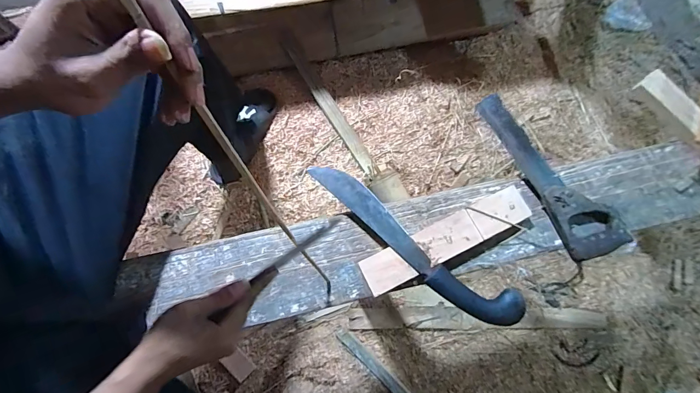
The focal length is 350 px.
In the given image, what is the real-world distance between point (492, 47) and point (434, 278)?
0.931 m

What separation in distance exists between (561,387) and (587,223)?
2.206ft

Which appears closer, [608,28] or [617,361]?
[617,361]

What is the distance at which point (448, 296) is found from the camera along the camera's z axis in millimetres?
490

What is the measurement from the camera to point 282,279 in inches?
19.91

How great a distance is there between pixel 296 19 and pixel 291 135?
12.25 inches

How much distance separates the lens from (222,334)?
0.366 m

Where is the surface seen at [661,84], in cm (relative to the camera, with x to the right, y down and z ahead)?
(56.0, -20.1, 62.2)

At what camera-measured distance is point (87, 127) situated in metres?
0.393

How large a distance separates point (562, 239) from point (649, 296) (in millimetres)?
821

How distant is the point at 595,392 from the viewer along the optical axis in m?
0.963

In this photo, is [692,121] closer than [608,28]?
Yes

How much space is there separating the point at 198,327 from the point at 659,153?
0.765 m

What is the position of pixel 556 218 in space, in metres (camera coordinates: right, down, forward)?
(0.321, 0.034, 0.540)

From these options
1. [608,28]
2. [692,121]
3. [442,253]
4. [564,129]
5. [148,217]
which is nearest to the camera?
[442,253]

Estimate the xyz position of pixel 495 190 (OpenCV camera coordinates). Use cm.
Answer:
(23.4, -1.0, 55.7)

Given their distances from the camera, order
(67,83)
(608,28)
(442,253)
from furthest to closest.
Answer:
(608,28)
(442,253)
(67,83)

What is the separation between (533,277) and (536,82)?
2.045 feet

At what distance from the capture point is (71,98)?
21.9 centimetres

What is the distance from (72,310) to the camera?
1.233 feet

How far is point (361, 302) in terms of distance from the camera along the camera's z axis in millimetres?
1001

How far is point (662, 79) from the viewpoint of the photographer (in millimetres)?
626

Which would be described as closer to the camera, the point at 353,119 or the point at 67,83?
the point at 67,83
